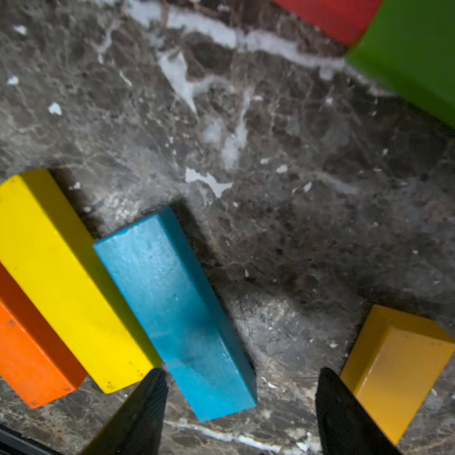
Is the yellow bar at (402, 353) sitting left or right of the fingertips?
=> right
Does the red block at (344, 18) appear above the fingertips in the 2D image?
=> yes
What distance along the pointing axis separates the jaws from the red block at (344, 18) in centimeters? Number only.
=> 2.4
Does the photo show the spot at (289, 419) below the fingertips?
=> yes
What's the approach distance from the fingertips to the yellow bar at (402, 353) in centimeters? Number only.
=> 0.8
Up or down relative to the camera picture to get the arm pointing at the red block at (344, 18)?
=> up
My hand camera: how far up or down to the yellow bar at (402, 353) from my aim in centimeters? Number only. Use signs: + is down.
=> -0.3
